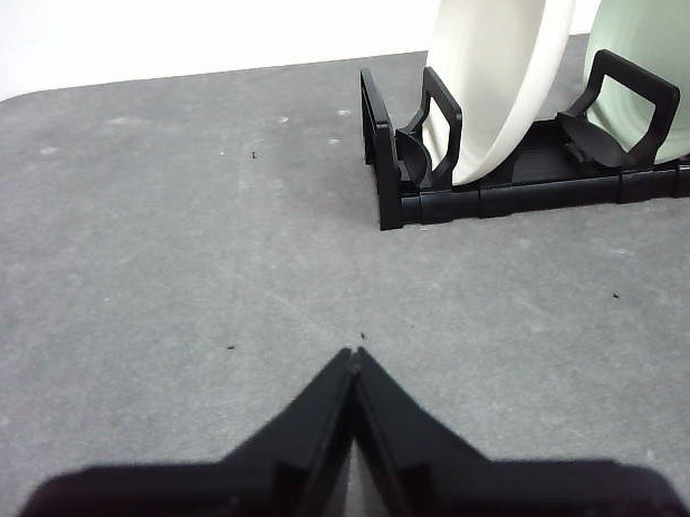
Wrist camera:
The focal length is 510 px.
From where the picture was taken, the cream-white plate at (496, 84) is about 14.1 inches away.
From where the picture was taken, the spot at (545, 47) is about 10.1 inches away.
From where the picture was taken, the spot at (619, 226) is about 13.4 inches away.
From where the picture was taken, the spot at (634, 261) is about 12.2 inches away.
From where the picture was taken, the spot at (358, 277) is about 12.6 inches away.
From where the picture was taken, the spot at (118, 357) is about 11.1 inches away.
